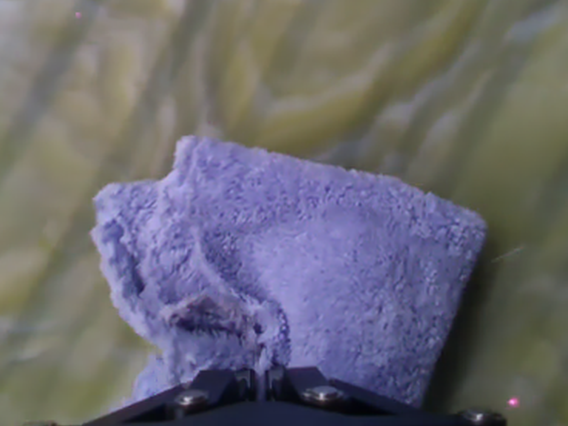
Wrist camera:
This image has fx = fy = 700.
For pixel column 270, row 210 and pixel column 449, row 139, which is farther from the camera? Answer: Pixel column 449, row 139 is farther.
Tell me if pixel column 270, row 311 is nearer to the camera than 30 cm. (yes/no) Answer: yes
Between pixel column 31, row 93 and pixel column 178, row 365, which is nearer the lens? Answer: Should be pixel column 178, row 365.
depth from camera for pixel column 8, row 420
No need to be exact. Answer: Close to 28 cm.
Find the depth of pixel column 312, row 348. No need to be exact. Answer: Approximately 22 cm.
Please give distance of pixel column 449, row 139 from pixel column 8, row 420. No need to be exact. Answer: Roughly 21 cm.
